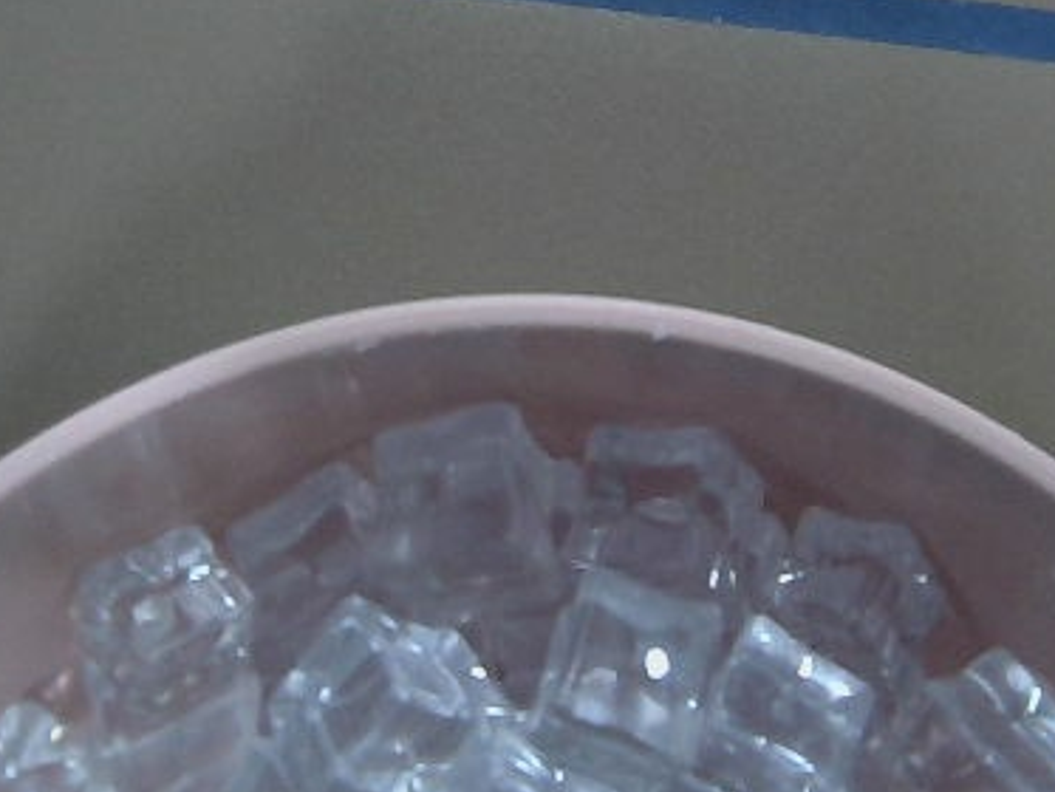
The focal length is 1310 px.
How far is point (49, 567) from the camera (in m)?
0.170
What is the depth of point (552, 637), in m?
0.184
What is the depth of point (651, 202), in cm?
24.2
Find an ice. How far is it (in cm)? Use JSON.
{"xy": [162, 615], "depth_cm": 18.6}
